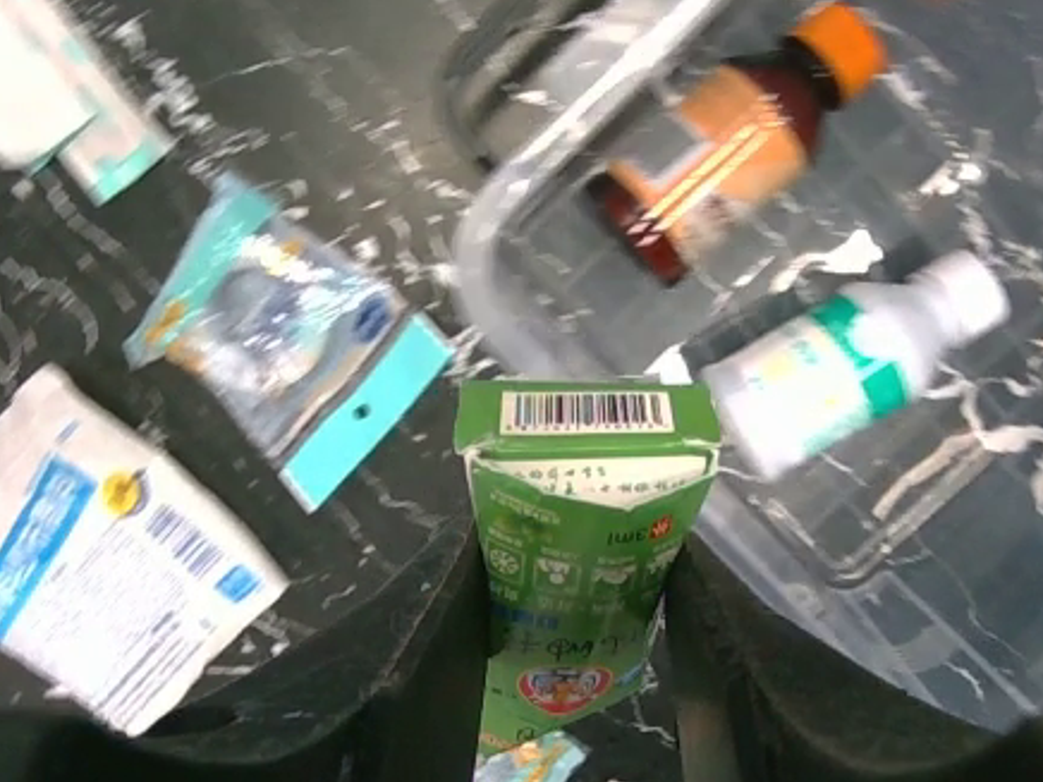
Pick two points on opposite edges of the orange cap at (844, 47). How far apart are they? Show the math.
Actual size: about 2.8 cm
Opposite edges: (814, 10), (871, 80)
Size in the image = sqrt((871 - 814)^2 + (80 - 10)^2) = 90 px
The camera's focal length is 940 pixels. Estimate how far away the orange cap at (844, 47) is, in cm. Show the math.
Depth = focal length * actual size / size in the image = 940 * 2.8 / 90 = 29.2 cm
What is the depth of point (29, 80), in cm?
29.9
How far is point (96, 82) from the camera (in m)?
0.305
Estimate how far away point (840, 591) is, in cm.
36.3
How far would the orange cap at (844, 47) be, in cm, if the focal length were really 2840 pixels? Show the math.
Depth = focal length * actual size / size in the image = 2840 * 2.8 / 90 = 88.4 cm
